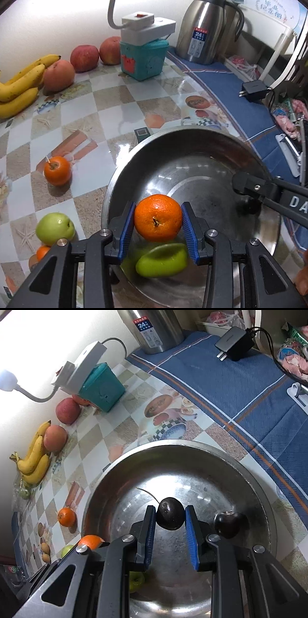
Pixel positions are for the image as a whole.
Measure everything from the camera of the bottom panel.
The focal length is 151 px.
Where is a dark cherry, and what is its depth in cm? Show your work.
Position in the image: (170, 516)
Edges: (166, 529), (176, 498)
Apparent size = sqrt((176 - 166)^2 + (529 - 498)^2) = 33 px
True size ≈ 2.7 cm
Depth = focal length * true size / apparent size = 151 * 2.7 / 33 = 12.4 cm
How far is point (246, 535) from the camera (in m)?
0.132
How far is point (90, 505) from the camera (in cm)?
18.9
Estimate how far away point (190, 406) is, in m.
0.209
